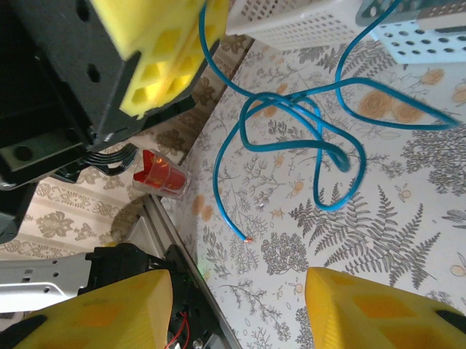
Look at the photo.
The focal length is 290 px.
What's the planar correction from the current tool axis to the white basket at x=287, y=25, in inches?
2.5 in right and 3.6 in up.
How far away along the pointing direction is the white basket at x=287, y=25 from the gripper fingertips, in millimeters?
About 318 mm.
